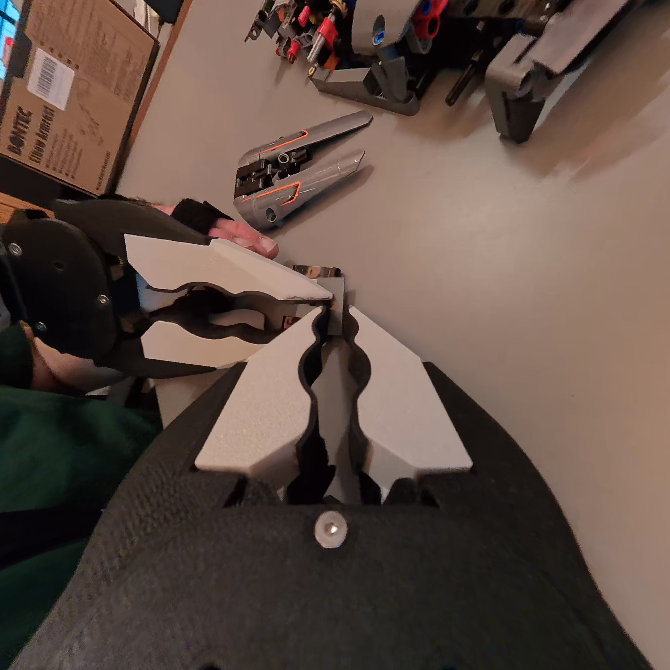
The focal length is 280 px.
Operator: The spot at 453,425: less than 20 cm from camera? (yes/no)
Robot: yes
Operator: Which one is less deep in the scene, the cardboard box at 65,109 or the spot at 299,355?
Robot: the spot at 299,355
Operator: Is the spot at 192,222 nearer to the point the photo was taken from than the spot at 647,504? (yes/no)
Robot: no
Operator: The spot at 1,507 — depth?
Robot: 19.1 cm
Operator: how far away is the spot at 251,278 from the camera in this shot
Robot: 13.9 cm
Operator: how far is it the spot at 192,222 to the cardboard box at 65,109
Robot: 54.4 cm
